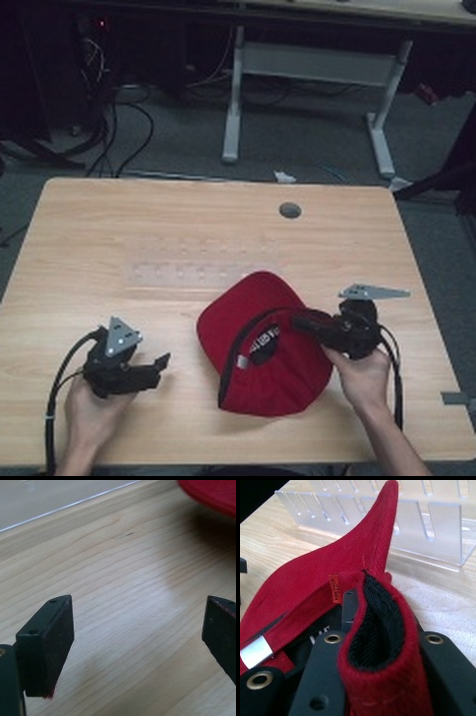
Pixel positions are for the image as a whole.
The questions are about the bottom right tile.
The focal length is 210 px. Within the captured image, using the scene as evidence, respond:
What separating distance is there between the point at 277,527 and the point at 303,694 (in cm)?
41.0

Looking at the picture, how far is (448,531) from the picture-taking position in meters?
0.181

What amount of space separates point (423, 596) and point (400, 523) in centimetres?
7.5

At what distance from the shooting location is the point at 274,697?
0.179 ft

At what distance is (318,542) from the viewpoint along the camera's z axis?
12.63 inches

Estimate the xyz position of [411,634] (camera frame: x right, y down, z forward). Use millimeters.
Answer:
(17, 12, 68)

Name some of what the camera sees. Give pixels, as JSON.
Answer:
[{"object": "red fabric", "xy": [308, 593]}, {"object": "cap", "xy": [318, 566]}]

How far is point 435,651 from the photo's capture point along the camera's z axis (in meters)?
0.071

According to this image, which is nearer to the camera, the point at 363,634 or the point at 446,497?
the point at 363,634

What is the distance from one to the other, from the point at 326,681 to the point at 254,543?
414 mm

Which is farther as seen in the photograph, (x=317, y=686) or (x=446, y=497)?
(x=446, y=497)

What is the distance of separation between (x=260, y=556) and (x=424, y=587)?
11.40 inches

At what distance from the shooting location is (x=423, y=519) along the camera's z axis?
0.628 ft

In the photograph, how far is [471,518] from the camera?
22.7 cm

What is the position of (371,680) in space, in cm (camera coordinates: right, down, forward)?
(0.3, 2.0, 5.3)

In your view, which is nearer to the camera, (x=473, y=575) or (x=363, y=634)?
(x=363, y=634)

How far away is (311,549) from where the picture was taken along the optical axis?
12.50 inches

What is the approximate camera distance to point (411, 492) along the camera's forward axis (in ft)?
0.890
